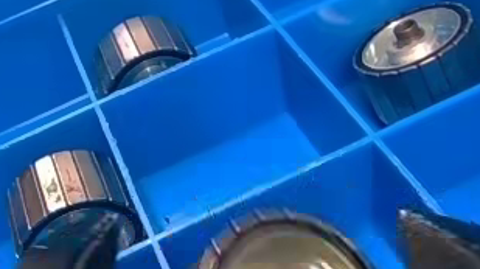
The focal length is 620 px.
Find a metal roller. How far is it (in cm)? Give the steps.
Location: (70, 187)
Edge pixels: (8, 204), (127, 197)
Apparent span = sqrt((127 - 8)**2 + (204 - 197)**2) = 119 px
True span ~ 3.1 cm
Distance from the camera = focal length * true span / apparent span = 620 * 3.1 / 119 = 16.2 cm
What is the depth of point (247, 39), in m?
0.174
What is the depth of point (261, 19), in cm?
18.6
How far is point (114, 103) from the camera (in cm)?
17.1
